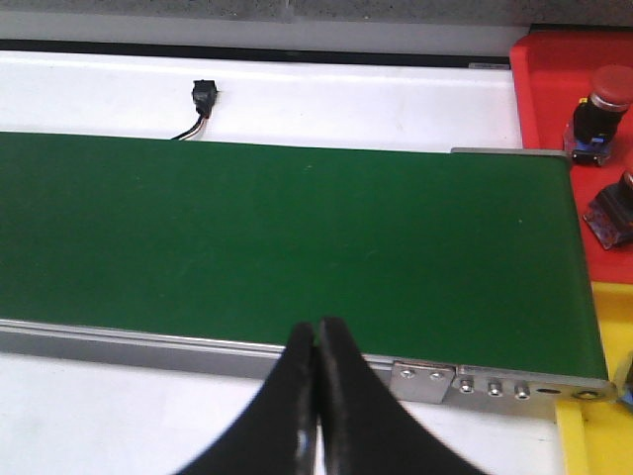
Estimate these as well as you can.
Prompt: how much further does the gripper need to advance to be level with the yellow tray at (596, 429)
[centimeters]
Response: about 14.1 centimeters

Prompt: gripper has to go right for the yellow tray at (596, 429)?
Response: yes

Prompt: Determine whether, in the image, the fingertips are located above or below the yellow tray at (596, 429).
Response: above

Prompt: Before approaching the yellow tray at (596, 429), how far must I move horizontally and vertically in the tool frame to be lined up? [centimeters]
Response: 16.9 centimeters right, 15.1 centimeters down

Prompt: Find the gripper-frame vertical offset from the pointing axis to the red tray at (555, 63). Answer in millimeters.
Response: 52 millimeters up

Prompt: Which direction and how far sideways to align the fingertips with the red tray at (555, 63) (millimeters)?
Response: 220 millimeters right

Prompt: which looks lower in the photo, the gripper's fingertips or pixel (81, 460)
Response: pixel (81, 460)

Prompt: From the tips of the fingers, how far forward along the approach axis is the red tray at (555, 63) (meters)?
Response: about 0.388 meters

